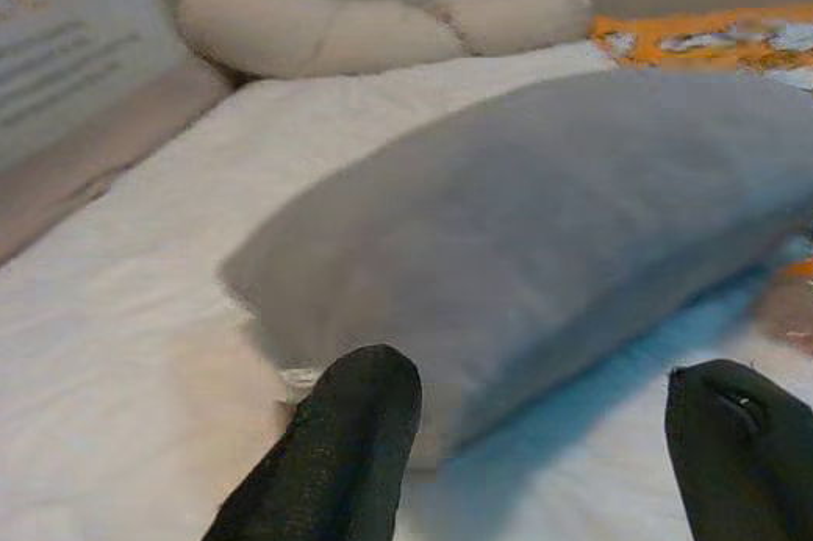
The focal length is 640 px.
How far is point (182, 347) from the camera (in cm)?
47.5
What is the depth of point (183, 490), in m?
0.365
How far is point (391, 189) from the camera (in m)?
0.322
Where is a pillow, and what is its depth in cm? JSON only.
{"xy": [565, 210], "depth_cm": 32.2}
